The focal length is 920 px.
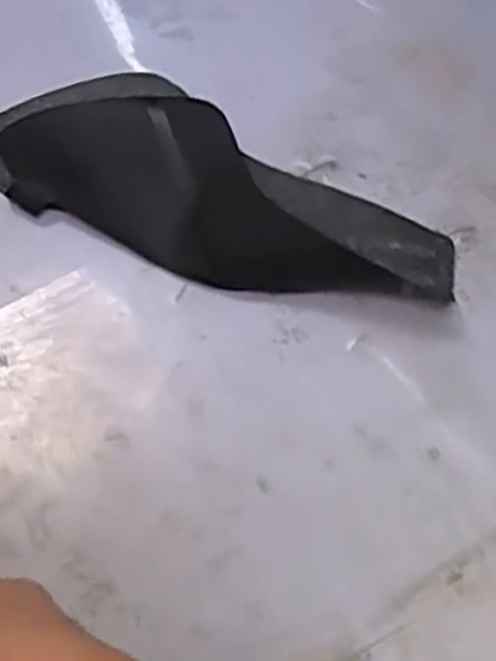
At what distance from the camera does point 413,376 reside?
414 mm

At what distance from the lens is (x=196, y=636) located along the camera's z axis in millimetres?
373

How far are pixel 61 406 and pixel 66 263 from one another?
74 millimetres

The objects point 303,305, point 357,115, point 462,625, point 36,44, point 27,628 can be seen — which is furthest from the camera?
point 36,44

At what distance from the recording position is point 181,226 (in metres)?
0.453

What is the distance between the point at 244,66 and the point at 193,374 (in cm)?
18.1

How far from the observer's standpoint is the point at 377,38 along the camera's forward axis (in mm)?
495

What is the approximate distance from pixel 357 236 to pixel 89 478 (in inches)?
6.46

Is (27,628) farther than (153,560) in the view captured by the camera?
No

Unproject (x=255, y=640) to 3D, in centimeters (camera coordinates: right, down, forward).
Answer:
(0.2, 11.7, 37.3)

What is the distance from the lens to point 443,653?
0.367 m

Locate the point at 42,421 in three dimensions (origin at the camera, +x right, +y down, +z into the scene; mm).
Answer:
(-92, 40, 419)

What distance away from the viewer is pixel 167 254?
0.452 m

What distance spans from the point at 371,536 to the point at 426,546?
2.2cm

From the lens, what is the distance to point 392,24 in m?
0.495

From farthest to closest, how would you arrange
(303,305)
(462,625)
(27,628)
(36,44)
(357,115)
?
(36,44), (357,115), (303,305), (462,625), (27,628)

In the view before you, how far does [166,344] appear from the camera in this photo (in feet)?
1.404

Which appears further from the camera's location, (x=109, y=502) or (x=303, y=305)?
(x=303, y=305)

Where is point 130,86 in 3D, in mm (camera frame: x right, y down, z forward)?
(-66, -136, 500)

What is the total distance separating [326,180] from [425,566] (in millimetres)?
188

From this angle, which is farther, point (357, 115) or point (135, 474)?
point (357, 115)

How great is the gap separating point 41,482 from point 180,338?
3.45 inches

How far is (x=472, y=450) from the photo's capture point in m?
0.400
